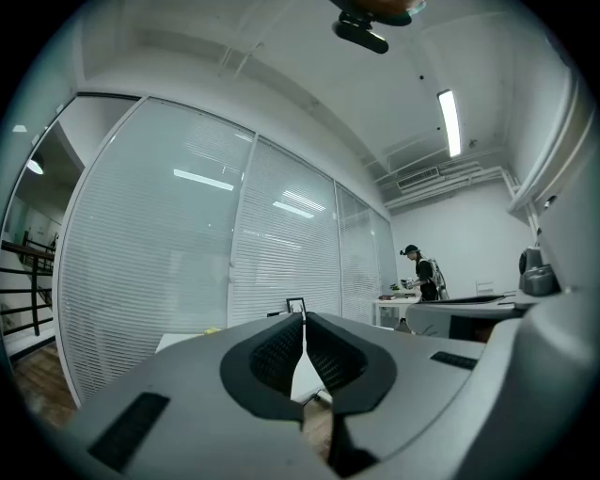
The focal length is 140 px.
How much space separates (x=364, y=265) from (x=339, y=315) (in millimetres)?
809

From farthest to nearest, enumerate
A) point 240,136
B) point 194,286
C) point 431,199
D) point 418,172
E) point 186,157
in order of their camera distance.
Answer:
point 431,199 > point 418,172 > point 240,136 > point 186,157 > point 194,286

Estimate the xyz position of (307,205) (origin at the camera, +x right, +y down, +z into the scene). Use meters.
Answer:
(0.080, -0.347, 1.408)

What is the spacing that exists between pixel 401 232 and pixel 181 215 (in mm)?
3786

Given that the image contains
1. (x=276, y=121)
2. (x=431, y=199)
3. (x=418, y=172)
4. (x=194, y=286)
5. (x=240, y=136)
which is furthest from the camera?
(x=431, y=199)

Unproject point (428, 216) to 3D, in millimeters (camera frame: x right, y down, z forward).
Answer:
(2869, -544, 2515)

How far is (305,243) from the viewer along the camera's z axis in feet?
4.183

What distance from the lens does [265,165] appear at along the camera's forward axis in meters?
1.198

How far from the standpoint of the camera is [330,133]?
222.5cm

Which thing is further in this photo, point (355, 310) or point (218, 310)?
point (355, 310)

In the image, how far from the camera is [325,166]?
1802 mm

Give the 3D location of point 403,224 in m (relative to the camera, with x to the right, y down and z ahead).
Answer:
(2.448, -0.371, 2.903)

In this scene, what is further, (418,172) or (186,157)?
(418,172)

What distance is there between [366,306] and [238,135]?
2.413 meters

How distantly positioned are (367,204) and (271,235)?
2.036 metres

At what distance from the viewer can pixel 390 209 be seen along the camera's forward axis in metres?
3.199

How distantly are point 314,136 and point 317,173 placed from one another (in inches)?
29.83

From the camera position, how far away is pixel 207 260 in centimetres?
76.8

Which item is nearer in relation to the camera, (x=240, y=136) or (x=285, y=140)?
(x=240, y=136)

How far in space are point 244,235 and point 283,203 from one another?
1.521 feet

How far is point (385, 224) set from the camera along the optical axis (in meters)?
2.814

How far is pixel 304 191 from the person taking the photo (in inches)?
56.12

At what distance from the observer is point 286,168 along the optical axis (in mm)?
1345
